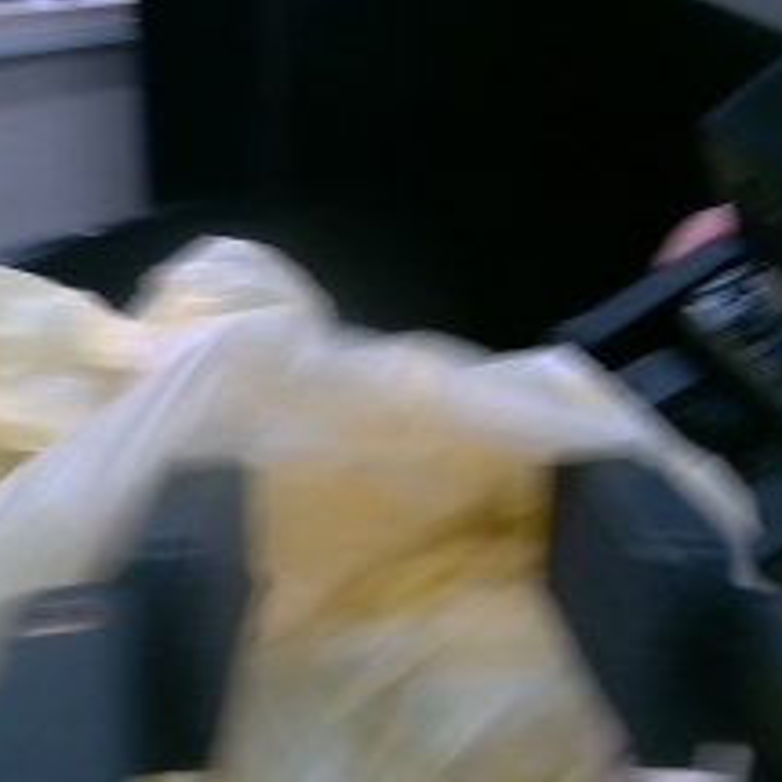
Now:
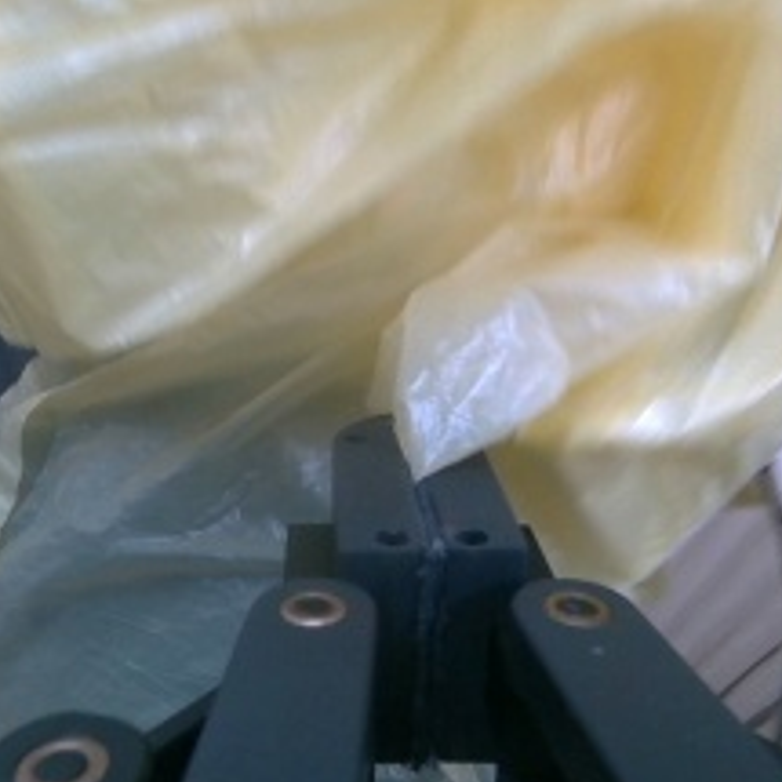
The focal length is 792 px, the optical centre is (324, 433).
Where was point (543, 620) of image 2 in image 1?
on the gripper
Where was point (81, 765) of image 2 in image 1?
on the gripper
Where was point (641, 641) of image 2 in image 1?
on the gripper
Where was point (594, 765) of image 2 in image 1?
on the gripper
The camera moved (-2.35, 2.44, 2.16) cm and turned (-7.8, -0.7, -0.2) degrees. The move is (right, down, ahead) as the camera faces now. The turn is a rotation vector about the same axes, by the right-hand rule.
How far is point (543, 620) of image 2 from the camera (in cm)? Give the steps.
Match in image 1: it moves with the camera, so can't triangulate
Depth by eye ≈ 7.0 cm
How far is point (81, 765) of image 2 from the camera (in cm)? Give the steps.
Match in image 1: it moves with the camera, so can't triangulate
Depth by eye ≈ 5.7 cm
